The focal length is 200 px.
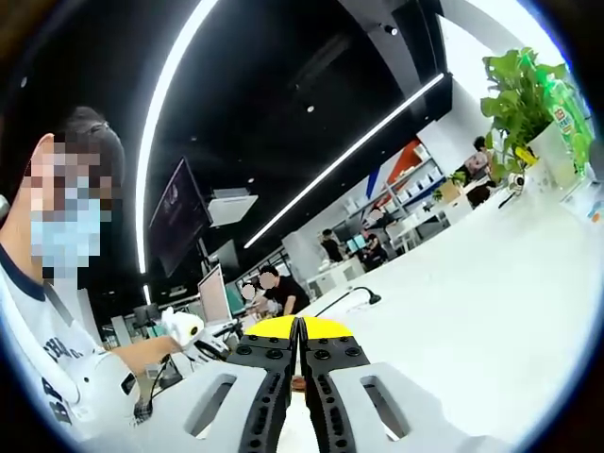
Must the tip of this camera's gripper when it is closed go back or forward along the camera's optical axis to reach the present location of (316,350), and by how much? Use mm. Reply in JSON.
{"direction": "back", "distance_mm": 61}

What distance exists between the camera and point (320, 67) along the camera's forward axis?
197.7 cm

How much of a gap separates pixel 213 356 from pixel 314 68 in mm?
2860

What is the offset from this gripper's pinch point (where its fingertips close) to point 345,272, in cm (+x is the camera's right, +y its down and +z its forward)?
(89.2, 84.5, 361.6)

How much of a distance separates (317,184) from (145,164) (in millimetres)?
3770

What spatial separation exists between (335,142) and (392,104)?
4.772 feet

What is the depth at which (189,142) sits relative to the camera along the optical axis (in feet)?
7.285

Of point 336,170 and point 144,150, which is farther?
point 336,170

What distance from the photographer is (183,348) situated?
0.296 metres

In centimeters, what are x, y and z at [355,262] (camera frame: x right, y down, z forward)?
(119.9, 79.0, 412.3)

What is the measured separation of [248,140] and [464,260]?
2.969 m

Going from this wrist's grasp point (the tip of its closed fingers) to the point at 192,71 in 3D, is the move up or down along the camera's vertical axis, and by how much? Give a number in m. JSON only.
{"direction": "up", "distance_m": 1.678}

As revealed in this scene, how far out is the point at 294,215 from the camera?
5.375 metres

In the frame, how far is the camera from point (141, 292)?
172.07 inches

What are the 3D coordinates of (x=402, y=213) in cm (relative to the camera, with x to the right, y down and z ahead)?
(254.2, -30.5, 445.4)

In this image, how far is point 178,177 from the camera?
779 millimetres

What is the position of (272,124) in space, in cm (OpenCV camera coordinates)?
(-40.0, -149.9, 263.8)

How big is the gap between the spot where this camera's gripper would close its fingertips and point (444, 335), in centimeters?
20.3

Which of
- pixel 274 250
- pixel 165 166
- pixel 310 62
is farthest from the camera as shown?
pixel 274 250

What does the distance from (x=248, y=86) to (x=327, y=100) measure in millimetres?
1282

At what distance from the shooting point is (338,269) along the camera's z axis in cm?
370.0

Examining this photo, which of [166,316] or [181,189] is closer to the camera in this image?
[166,316]

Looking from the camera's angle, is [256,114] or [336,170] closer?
[256,114]

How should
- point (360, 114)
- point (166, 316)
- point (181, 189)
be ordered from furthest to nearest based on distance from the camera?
point (360, 114), point (181, 189), point (166, 316)

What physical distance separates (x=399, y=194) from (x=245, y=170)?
3.660 meters

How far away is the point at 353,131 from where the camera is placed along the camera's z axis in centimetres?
352.2

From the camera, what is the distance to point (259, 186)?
3827 mm
